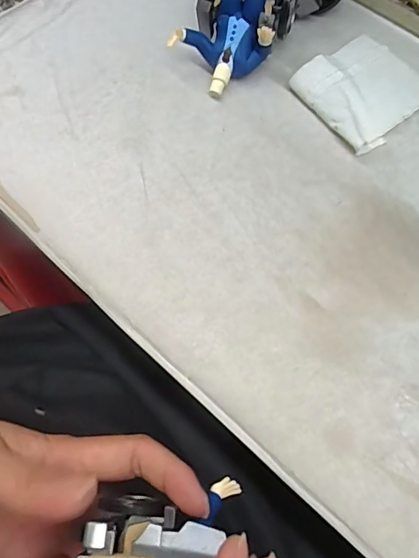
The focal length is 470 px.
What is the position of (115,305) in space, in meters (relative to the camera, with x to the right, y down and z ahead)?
(-0.043, 0.012, 0.210)

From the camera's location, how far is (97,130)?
0.24 metres

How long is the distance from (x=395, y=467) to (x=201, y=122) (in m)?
0.19

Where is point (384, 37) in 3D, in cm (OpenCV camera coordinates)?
(9.9, -13.7, 26.2)

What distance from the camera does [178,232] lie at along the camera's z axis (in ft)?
0.73

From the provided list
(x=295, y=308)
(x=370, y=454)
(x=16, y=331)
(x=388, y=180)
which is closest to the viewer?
(x=370, y=454)

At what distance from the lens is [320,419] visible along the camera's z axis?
0.621 feet

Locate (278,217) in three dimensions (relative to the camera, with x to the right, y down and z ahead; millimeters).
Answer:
(33, -30, 223)

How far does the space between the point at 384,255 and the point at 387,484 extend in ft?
0.32

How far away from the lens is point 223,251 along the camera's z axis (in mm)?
218

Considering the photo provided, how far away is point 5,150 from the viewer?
23.9 cm

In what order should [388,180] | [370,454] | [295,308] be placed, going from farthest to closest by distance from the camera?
[388,180], [295,308], [370,454]

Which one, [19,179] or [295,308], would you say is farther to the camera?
[19,179]

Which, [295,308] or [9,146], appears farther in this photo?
[9,146]

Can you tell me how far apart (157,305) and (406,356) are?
0.11 meters

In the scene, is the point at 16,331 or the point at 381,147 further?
the point at 16,331

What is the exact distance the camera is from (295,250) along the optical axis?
8.56 inches

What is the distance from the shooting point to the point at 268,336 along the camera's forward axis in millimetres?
202

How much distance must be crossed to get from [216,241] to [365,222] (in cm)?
7.2

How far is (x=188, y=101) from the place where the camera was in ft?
0.82

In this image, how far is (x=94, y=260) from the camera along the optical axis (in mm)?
216

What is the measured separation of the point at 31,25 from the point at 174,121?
4.36 inches

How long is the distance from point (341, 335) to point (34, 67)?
0.732 ft
